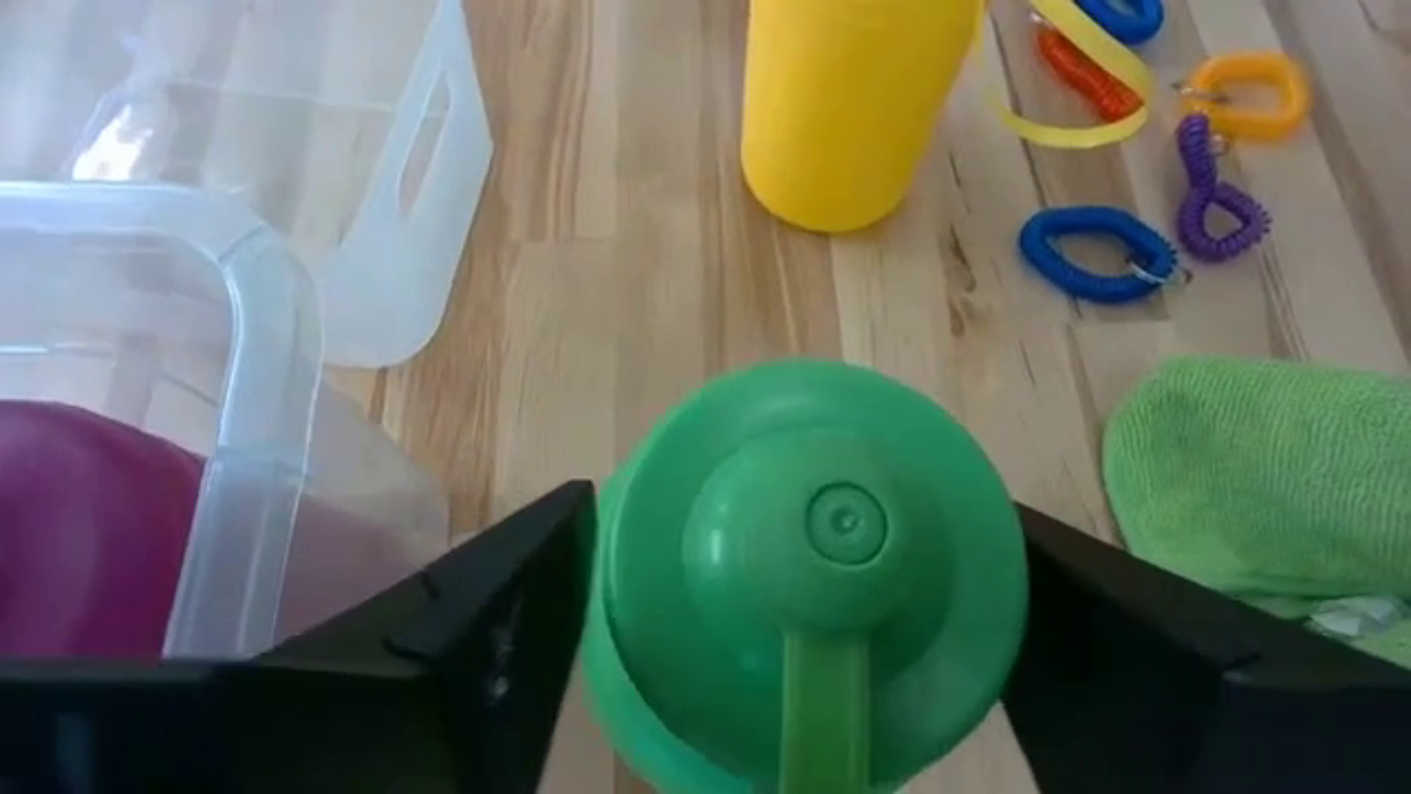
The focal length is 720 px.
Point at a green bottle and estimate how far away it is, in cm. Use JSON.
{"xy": [810, 572], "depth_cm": 6.8}
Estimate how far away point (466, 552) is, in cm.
8.0
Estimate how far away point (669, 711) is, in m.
0.076
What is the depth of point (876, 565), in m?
0.068
